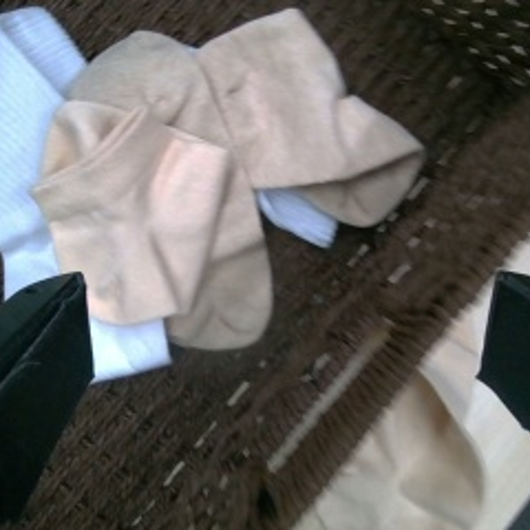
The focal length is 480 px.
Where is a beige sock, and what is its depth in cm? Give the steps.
Location: (316, 142)
Edges: (221, 37), (383, 215)
Apparent span = √((383 − 221)² + (215 − 37)²) = 241 px
Physical span ≈ 11.9 cm
Distance = focal length × physical span ÷ apparent span = 480 × 11.9 ÷ 241 = 23.7 cm
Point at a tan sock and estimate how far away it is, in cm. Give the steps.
Location: (129, 193)
Edges: (96, 316), (150, 118)
Apparent span = √((150 − 96)² + (316 − 118)²) = 205 px
Physical span ≈ 9.3 cm
Distance = focal length × physical span ÷ apparent span = 480 × 9.3 ÷ 205 = 21.8 cm
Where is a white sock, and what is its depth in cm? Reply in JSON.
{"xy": [34, 58], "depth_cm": 22.9}
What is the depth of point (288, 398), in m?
0.202
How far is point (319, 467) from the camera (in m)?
0.154
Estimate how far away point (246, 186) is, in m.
0.230
